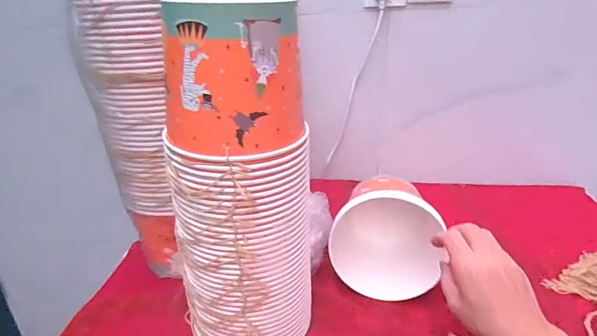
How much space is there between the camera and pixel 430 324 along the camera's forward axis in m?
0.51

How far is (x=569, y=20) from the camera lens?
2.630 feet

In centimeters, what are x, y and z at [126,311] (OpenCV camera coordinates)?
(-25.1, 20.9, 52.7)

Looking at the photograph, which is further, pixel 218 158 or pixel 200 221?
pixel 200 221

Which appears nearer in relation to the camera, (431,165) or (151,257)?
(151,257)

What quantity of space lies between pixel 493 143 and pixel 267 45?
0.74 m

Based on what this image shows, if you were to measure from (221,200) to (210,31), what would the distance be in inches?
6.19

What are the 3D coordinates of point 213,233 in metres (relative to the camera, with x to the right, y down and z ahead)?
(-0.091, 0.069, 0.389)

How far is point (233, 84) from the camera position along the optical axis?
33.0cm

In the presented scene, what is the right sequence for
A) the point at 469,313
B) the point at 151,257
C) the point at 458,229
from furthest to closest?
the point at 151,257 > the point at 458,229 > the point at 469,313

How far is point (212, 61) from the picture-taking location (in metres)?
0.32

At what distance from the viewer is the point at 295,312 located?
0.48m

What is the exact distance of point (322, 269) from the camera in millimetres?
592

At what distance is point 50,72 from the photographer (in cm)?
85.4

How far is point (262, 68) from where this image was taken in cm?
33.4

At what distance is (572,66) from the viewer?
0.80 meters

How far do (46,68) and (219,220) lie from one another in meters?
0.75

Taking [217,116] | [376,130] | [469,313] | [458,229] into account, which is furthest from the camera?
[376,130]

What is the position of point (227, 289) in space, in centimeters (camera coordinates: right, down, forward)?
(-8.1, 13.7, 41.4)

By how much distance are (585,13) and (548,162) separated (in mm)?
301

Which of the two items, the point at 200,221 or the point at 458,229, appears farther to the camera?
the point at 458,229

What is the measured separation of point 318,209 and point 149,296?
29.9 cm

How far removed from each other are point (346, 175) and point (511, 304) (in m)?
0.60
